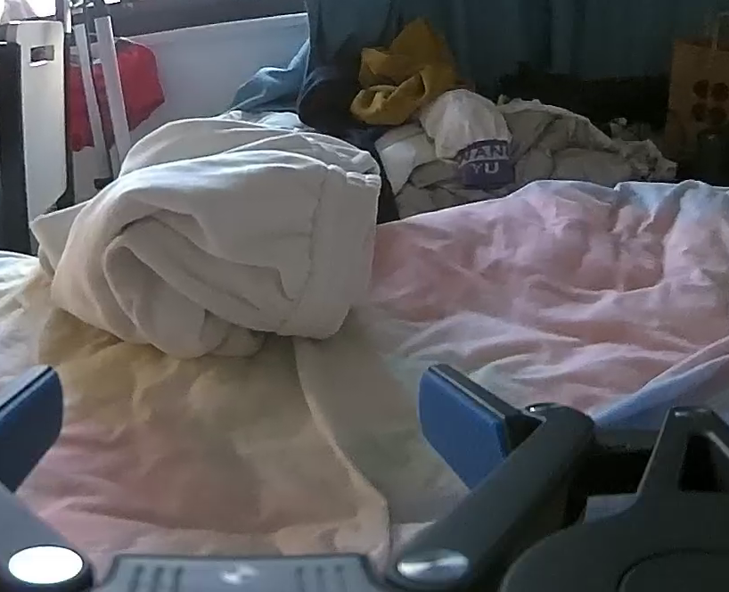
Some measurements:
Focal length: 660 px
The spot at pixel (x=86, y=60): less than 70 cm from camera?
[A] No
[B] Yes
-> A
